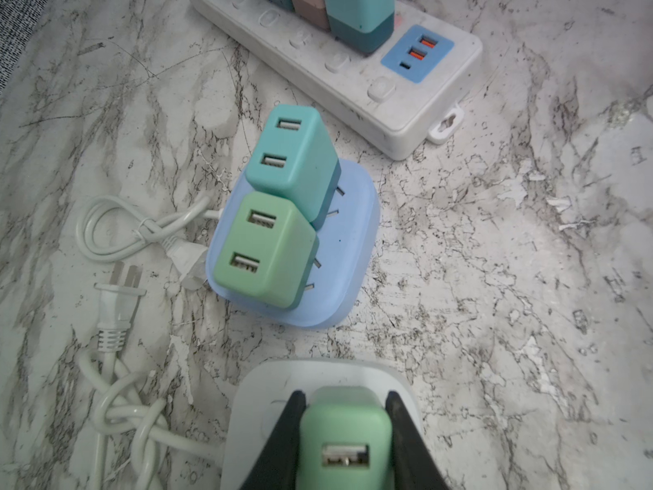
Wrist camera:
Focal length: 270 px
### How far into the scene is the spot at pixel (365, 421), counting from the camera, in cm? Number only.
7.1

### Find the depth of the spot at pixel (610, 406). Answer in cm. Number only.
11.9

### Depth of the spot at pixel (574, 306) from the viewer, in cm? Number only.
13.4

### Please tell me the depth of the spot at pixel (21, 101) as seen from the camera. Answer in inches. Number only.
13.1

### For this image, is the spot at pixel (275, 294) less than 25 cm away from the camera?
yes

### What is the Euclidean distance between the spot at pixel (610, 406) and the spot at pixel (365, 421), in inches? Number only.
5.3

